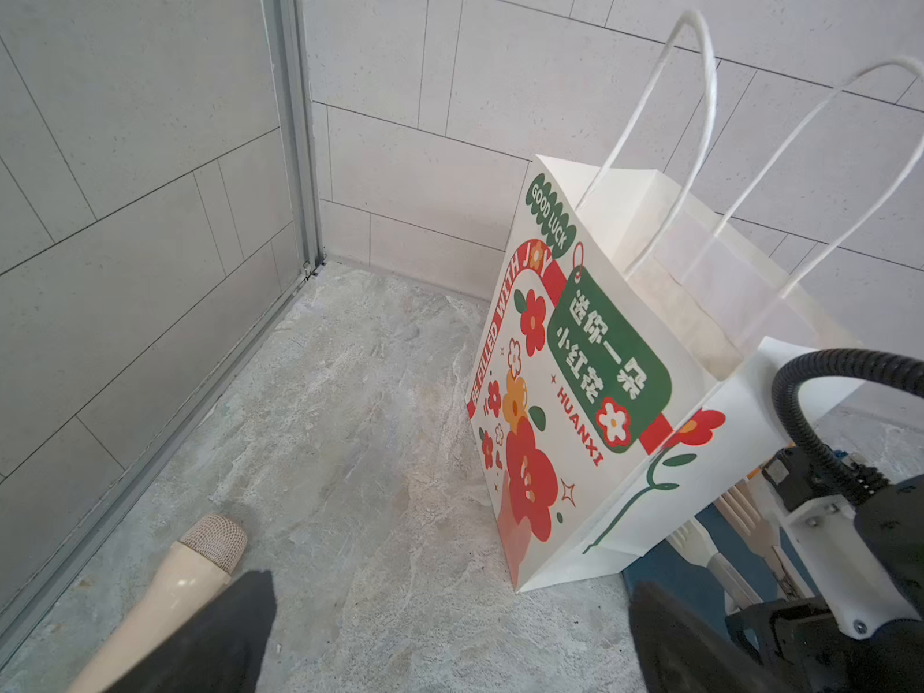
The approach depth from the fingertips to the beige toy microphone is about 0.14 meters.
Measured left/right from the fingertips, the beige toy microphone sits 0.19 meters to the left.
